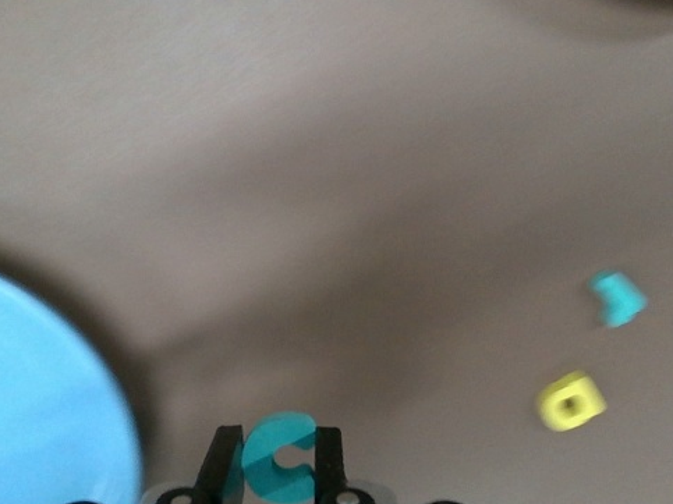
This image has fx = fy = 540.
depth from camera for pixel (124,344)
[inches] 9.7 inches
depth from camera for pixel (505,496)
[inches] 11.5 inches
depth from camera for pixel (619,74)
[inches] 9.5 inches
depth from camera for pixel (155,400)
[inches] 10.0 inches
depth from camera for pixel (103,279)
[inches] 9.4 inches
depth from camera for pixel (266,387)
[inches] 10.2 inches
